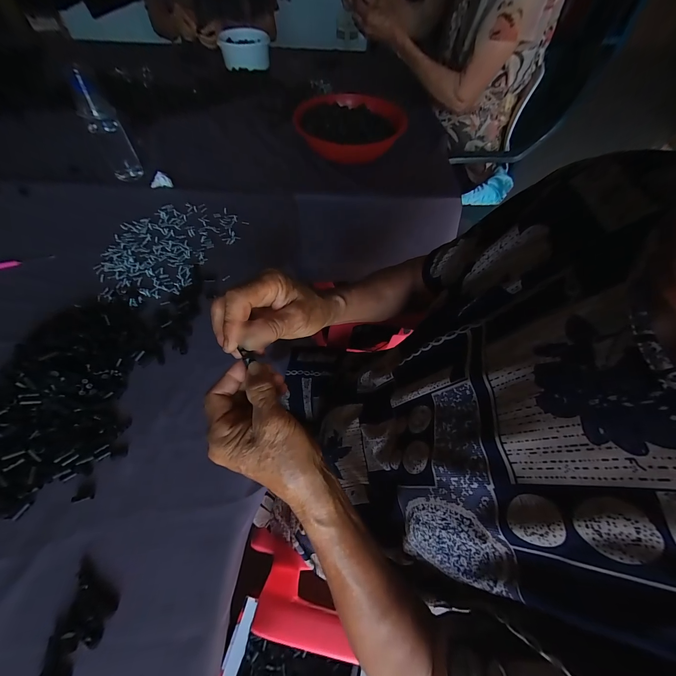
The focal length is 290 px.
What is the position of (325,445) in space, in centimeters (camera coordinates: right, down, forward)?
(-1.7, 14.4, 39.3)

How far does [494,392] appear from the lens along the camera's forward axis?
214 millimetres

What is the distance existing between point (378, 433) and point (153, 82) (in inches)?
49.13

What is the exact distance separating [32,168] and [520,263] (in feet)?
3.172

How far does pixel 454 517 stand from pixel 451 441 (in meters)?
0.053

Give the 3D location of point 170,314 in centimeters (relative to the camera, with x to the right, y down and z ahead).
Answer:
(-25.3, -3.6, 44.4)

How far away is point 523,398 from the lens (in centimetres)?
19.1

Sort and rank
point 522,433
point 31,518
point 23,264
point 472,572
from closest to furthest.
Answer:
point 522,433
point 472,572
point 31,518
point 23,264

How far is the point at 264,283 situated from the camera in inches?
9.57

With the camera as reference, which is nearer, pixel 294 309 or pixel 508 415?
pixel 508 415

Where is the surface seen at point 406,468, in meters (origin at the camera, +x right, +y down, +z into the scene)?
(0.061, 0.116, 0.262)

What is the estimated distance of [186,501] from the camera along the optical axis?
324 millimetres

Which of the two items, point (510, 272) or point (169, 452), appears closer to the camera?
point (510, 272)

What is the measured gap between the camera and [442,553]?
0.743ft

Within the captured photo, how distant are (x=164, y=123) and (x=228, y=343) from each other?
2.837 feet

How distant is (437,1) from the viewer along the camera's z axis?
0.777 m

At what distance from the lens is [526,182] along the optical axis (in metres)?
2.119

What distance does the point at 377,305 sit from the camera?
1.225ft

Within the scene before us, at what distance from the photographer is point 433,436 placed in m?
0.254

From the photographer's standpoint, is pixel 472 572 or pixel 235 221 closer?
pixel 472 572

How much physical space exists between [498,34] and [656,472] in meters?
0.848

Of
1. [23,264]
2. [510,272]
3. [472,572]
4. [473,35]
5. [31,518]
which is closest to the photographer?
[472,572]

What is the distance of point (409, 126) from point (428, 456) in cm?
74.1
